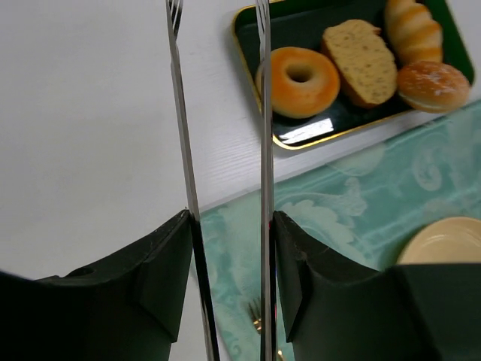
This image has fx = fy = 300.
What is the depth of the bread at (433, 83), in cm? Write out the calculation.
True span ≈ 5.6 cm
Opposite edges: (431, 112), (435, 62)
Span in the image = √((435 − 431)² + (112 − 62)²) = 50 px
Distance = focal length × true span ÷ span in the image = 300 × 5.6 ÷ 50 = 33.6 cm
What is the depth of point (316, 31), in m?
0.39
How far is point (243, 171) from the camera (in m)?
0.34
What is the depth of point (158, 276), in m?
0.09
